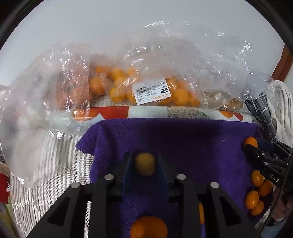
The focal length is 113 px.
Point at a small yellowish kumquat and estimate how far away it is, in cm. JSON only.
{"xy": [144, 164], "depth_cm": 11.0}
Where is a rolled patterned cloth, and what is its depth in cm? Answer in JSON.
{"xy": [146, 111], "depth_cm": 14.9}
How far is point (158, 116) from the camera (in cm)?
14.7
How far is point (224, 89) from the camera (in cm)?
18.3
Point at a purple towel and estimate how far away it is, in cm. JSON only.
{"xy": [183, 142], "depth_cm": 15.1}
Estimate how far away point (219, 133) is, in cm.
16.1
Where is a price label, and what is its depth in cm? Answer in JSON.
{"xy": [152, 91], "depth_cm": 17.5}
